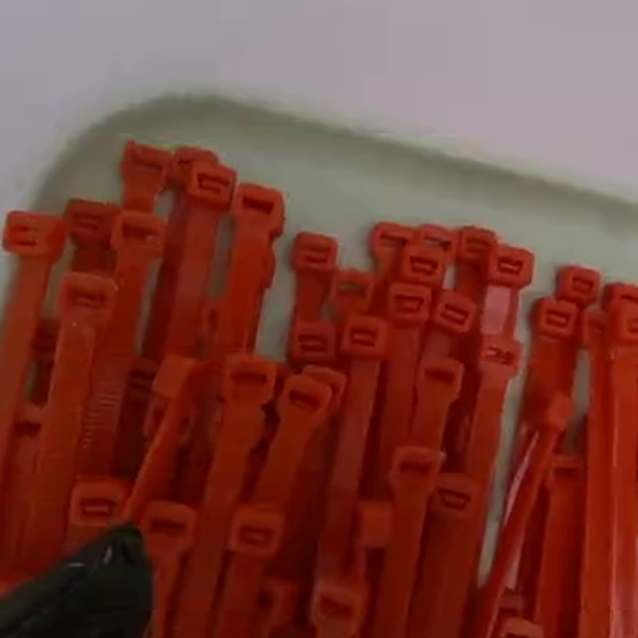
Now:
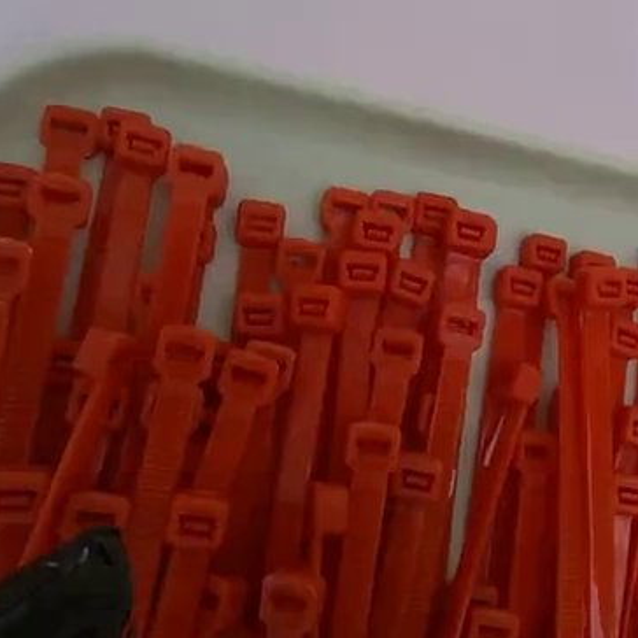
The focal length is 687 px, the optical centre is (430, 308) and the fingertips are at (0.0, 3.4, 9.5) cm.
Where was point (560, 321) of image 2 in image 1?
[591, 351]
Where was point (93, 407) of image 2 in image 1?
[168, 425]
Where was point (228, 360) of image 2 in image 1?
[286, 385]
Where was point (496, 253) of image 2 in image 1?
[534, 284]
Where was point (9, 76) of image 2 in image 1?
[96, 118]
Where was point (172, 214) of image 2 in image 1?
[236, 248]
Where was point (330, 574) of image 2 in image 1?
[373, 583]
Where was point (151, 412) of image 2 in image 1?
[218, 432]
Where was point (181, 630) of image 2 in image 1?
[239, 628]
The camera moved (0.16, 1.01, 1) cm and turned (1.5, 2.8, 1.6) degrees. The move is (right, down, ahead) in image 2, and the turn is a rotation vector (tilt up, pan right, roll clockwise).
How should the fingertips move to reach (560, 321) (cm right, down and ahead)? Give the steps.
In image 1: (591, 351)
Lens distortion: small
With the camera's turn undone = (591, 351) rotated by (-1.5, -2.8, -1.6) degrees = (558, 365)
Shift in y = 365 - 321 = 44 px
Pixels from centre = 365 - 308 = 57 px
Depth = (focal length * move down - pixels from centre * move ahead) / shift = (687 * 1.01 - 57 * 1) / 44 = (693.87 - 57) / 44 = 636.87 / 44 = 14.5 cm
Right of the camera = (x - centre x) * depth / focal length = (560 - 430) * 14.5 / 687 = 2.7 cm
Down from the camera = (y - centre y) * depth / focal length = (321 - 308) * 14.5 / 687 = 0.3 cm
From the fingertips = (right, down, depth) - fingertips = (2.7, 0.3, 14.5) - (0.0, 3.4, 9.5) = (2.7, -3.1, 5.0) cm
Between the fingers? no
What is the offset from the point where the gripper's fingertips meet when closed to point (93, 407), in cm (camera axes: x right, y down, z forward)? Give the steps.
In image 1: (168, 425)
Lens distortion: small
With the camera's turn undone = (168, 425) rotated by (-1.5, -2.8, -1.6) degrees = (131, 454)
Shift in y = 454 - 407 = 47 px
Pixels from centre = 454 - 308 = 146 px
Depth = (focal length * move down - pixels from centre * move ahead) / shift = (687 * 1.01 - 146 * 1) / 47 = (693.87 - 146) / 47 = 547.87 / 47 = 11.7 cm
Right of the camera = (x - centre x) * depth / focal length = (93 - 430) * 11.7 / 687 = -5.7 cm
Down from the camera = (y - centre y) * depth / focal length = (407 - 308) * 11.7 / 687 = 1.7 cm
From the fingertips = (right, down, depth) - fingertips = (-5.7, 1.7, 11.7) - (0.0, 3.4, 9.5) = (-5.7, -1.7, 2.2) cm
Between the fingers? no
